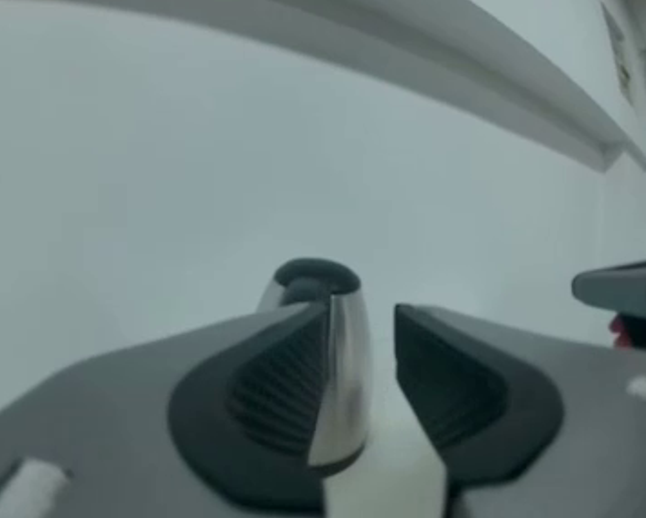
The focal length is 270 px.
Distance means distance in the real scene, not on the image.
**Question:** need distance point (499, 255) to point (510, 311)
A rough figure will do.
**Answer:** 19 cm or so.

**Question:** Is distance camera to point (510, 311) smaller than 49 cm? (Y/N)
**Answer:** N

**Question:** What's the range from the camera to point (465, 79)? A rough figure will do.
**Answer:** 47 cm.

